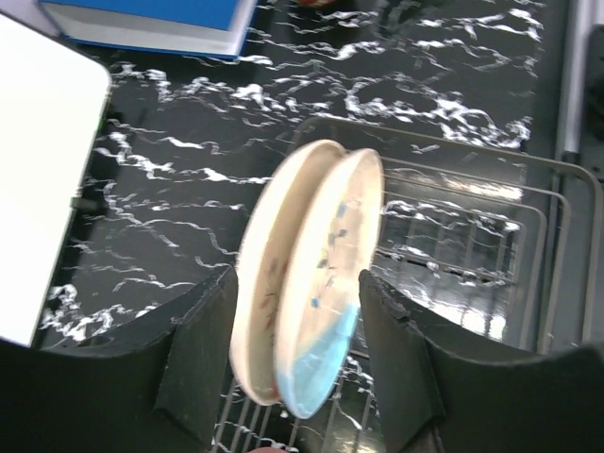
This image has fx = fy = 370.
Compare the point at 196,395 with the point at 165,146: which one is closer to the camera?
point at 196,395
Compare the point at 214,375 with the point at 77,301: which one is closer to the camera?
point at 214,375
Compare the point at 470,341 with the point at 185,171: which one is closer to the camera?
point at 470,341
Checking: how far is the point at 577,137 from my camera right now (metres)?
0.407
Work out how far the point at 196,395 is from the point at 185,171. Measure in metres.
0.421
From the point at 577,137, how far is the point at 165,146 (metres)?
0.497
